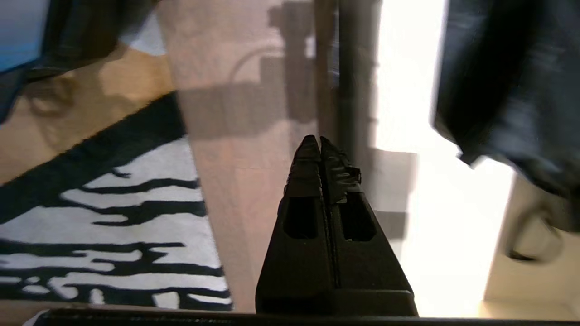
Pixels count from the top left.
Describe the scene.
A black gripper reaches into the view from the bottom, over a pale wood-toned surface with shadows on it. A black-and-white striped textile lies at the left, and a bright white area runs down the right. Blurry dark objects fill the upper right and upper left corners.
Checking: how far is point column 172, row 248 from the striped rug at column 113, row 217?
15.8cm or so.
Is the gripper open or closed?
The gripper is closed.
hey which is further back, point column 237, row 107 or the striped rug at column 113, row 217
The striped rug at column 113, row 217 is deeper.
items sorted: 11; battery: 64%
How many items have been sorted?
11 items have been sorted.
